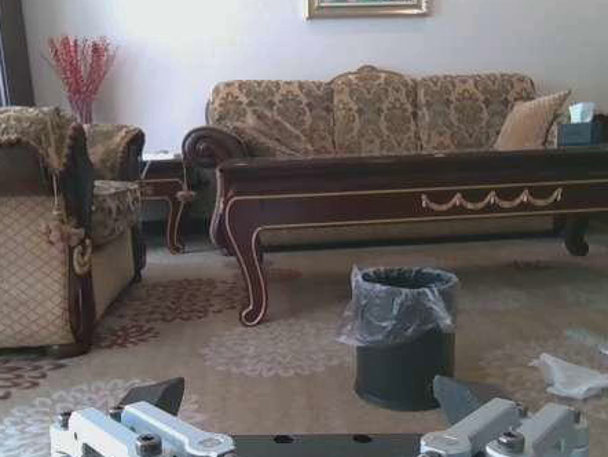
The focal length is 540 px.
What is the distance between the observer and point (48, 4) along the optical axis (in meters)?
3.418

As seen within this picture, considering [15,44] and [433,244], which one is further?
[15,44]

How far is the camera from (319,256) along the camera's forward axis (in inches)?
107.48

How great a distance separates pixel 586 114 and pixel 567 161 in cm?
44.3

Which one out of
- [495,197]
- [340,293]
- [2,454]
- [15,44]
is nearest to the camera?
[2,454]

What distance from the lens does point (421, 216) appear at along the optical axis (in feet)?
5.374

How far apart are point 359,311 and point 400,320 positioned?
9.3 centimetres

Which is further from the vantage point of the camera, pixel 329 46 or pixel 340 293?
pixel 329 46

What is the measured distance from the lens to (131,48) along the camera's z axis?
351.5 cm

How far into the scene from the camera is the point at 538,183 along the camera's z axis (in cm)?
173.8

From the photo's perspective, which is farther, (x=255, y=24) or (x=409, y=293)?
(x=255, y=24)

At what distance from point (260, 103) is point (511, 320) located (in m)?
2.157

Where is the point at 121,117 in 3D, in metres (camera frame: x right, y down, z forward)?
(-1.184, -0.716, 3.518)

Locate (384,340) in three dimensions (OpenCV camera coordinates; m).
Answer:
(0.165, 0.232, 1.111)

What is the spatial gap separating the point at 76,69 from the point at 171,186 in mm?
1116

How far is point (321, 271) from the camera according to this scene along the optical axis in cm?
242.0

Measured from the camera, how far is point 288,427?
1.067 m

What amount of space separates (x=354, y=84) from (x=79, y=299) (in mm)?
2457

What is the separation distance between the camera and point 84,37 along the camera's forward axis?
3471 mm

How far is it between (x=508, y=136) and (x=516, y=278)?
1416 mm

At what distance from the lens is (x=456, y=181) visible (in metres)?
1.705

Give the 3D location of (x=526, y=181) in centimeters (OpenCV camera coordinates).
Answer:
(69.3, -14.6, 173.0)

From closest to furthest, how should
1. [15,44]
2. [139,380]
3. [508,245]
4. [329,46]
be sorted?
[139,380], [508,245], [15,44], [329,46]
